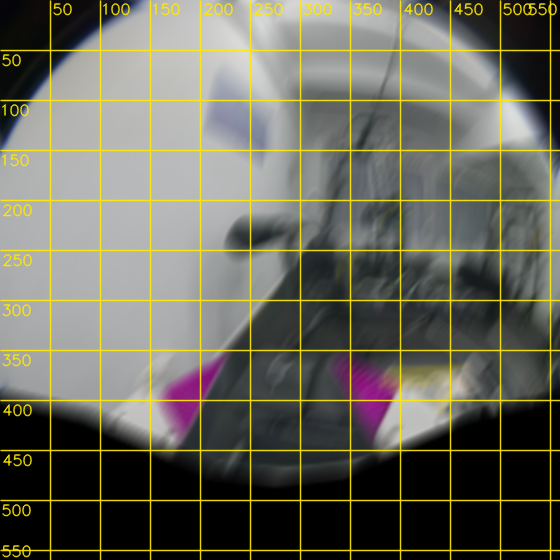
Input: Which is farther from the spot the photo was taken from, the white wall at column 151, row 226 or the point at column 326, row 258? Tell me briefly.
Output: The point at column 326, row 258.
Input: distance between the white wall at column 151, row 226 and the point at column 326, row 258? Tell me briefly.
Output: Roughly 70.6 centimeters in a straight line.
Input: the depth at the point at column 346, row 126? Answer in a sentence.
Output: It's roughly 194.0 centimeters from the lens.
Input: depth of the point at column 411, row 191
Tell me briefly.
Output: Somewhere near 395.9 centimeters.
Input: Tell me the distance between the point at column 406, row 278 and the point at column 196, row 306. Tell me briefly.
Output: approx 121.6 centimeters
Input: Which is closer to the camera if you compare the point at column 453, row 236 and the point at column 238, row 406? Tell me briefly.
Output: Should be the point at column 238, row 406.
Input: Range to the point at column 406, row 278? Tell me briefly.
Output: Somewhere near 116.0 centimeters.
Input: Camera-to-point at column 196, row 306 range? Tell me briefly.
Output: Close to 111.1 centimeters.
